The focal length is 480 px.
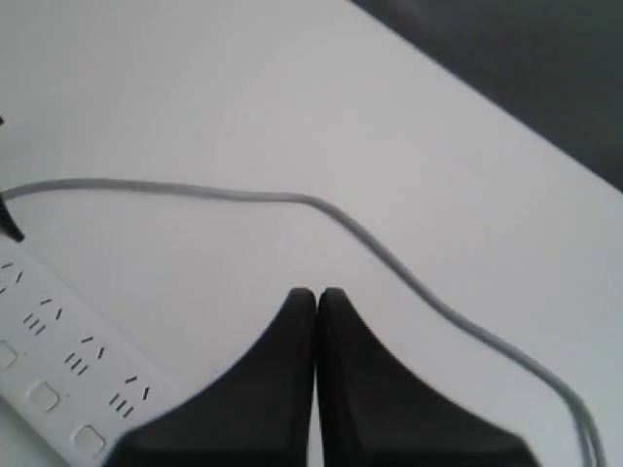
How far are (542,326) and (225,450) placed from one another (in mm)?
403

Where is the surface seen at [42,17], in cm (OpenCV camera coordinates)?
(-28.0, -20.7, 50.6)

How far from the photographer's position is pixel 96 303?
1.224 ft

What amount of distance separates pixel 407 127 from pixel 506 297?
0.607 ft

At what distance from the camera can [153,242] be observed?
401 millimetres

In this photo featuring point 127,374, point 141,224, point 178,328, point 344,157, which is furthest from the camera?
point 344,157

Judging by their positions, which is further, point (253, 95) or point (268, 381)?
point (253, 95)

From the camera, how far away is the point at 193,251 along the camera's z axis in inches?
15.77

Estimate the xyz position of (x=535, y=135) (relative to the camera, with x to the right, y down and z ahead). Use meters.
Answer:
(0.227, -0.080, 0.486)

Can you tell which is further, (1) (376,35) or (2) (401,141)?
(1) (376,35)

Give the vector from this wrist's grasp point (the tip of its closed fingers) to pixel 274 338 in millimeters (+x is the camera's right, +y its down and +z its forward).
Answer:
(-8, -10, -30)

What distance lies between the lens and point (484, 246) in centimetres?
42.4

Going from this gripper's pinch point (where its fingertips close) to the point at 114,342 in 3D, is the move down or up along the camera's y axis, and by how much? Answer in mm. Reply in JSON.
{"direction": "down", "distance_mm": 54}

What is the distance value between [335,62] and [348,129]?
8.9 centimetres

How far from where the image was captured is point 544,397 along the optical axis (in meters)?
0.37

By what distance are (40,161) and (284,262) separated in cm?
23.4

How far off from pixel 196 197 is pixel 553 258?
319mm

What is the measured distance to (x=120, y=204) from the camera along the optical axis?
414mm

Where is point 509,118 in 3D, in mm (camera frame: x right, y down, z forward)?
(204, -99, 494)

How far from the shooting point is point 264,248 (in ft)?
1.34

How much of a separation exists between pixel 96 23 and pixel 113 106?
11.4 cm

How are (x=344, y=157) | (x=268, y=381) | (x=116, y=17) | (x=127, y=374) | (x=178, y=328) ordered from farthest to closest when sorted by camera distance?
1. (x=116, y=17)
2. (x=344, y=157)
3. (x=178, y=328)
4. (x=127, y=374)
5. (x=268, y=381)

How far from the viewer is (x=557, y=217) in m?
0.44

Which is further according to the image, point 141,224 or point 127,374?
point 141,224

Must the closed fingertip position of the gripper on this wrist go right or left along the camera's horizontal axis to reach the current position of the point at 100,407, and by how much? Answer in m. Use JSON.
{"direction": "left", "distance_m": 0.137}

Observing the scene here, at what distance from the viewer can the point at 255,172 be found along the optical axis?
1.445ft

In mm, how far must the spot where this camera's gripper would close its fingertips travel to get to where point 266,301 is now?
271
